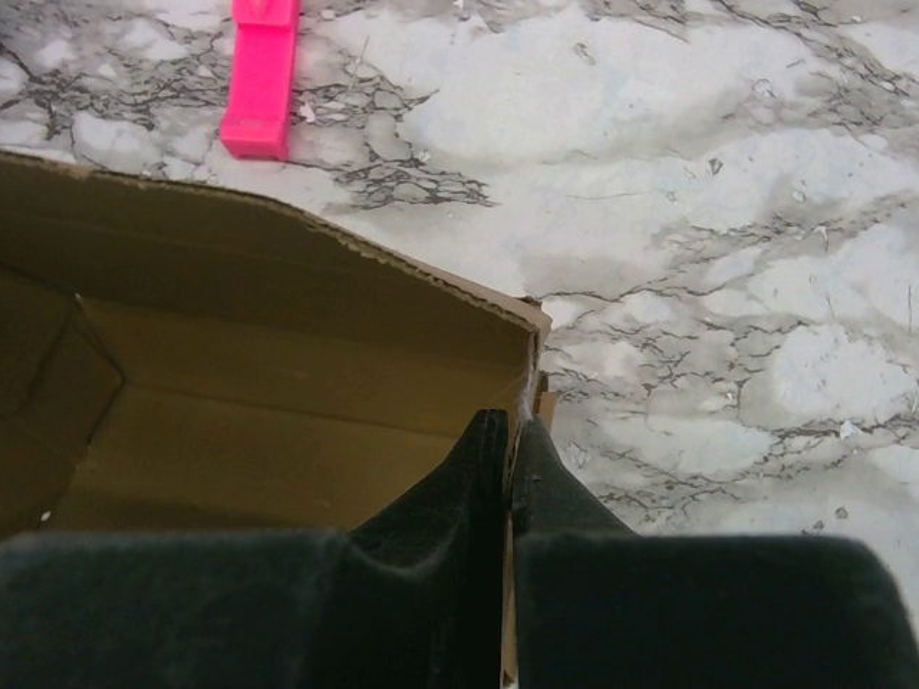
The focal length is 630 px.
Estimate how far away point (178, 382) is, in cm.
22.8
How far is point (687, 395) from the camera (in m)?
0.28
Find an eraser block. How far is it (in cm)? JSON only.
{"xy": [254, 132], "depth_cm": 25.8}
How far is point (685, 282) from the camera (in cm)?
27.9
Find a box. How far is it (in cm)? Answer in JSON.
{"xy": [224, 372], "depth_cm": 22.2}
